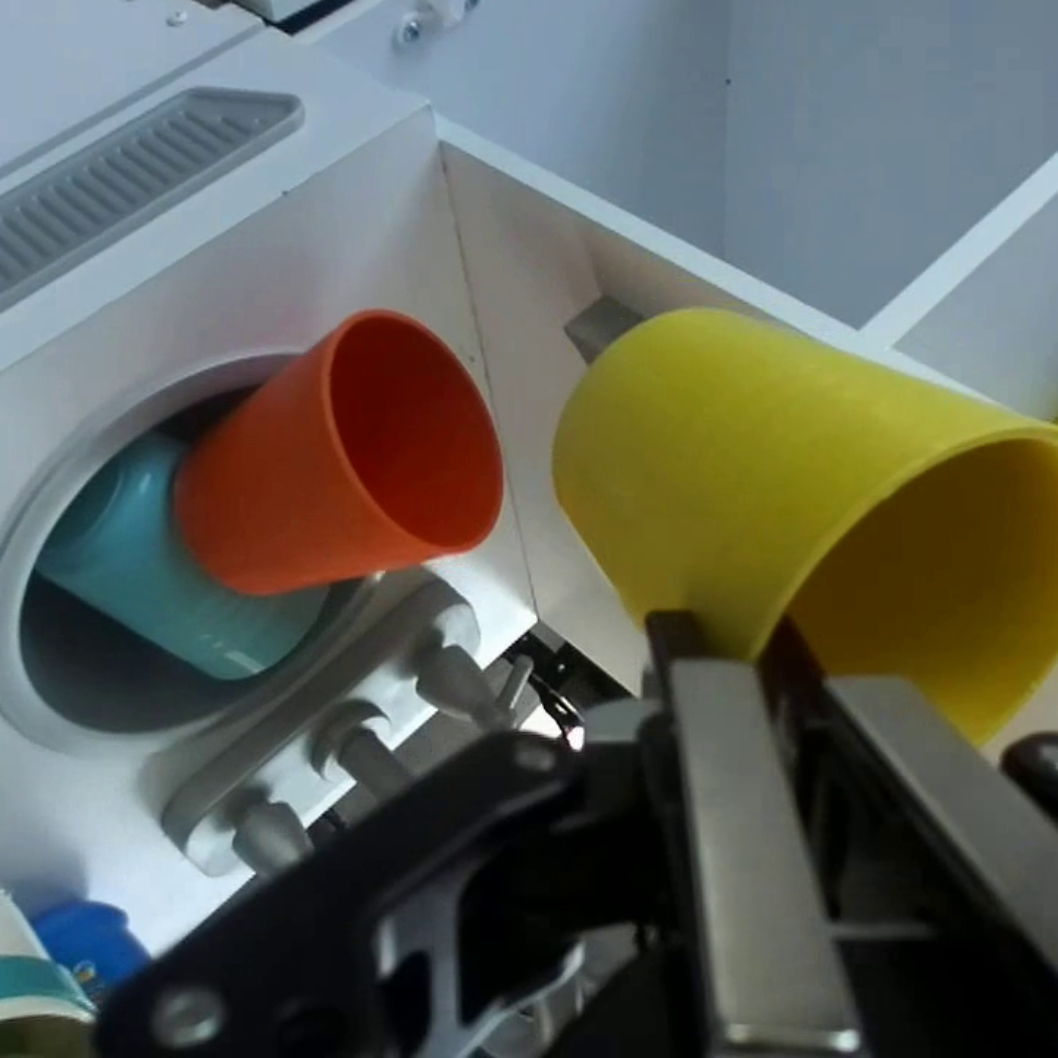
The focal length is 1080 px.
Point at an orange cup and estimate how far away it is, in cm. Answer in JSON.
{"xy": [340, 487], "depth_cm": 28.7}
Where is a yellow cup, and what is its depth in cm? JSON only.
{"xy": [783, 482], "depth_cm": 14.9}
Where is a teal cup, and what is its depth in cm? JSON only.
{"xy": [118, 560], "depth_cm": 34.1}
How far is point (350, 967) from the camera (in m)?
0.085
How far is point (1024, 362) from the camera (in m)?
0.360
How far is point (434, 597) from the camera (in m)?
0.469
